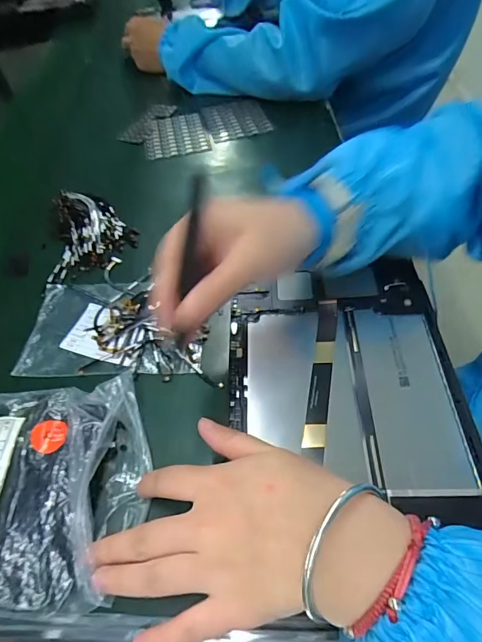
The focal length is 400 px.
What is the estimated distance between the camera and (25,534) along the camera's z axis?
0.24 metres

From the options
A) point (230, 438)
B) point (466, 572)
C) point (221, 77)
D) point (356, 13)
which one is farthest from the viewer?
point (221, 77)

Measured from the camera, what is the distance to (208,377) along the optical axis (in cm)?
31.2

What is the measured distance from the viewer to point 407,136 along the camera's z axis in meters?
0.27

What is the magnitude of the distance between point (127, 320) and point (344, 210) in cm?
20.4

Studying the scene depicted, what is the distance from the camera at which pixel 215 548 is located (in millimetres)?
190

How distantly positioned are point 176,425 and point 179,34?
0.57 m

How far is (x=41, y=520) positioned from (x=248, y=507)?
0.468 ft

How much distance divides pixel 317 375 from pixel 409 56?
52.7 cm

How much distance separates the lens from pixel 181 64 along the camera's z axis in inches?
22.83

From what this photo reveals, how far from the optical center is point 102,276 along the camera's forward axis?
390 mm

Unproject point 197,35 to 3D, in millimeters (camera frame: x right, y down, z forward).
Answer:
(-62, -408, 574)

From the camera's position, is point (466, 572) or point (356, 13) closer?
point (466, 572)

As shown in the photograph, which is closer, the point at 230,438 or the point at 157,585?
the point at 157,585

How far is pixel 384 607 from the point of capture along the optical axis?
15.3 cm

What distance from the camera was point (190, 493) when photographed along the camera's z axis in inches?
8.52

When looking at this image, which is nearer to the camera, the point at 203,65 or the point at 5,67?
the point at 203,65

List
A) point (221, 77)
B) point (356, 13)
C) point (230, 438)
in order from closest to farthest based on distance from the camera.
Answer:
point (230, 438), point (356, 13), point (221, 77)

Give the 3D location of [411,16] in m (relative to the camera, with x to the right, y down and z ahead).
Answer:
(0.212, -0.378, 0.498)

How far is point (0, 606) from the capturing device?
0.22m

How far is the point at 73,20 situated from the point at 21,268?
823mm

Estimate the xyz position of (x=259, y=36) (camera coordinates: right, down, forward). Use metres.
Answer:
(0.024, -0.377, 0.532)

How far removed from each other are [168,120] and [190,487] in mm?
518
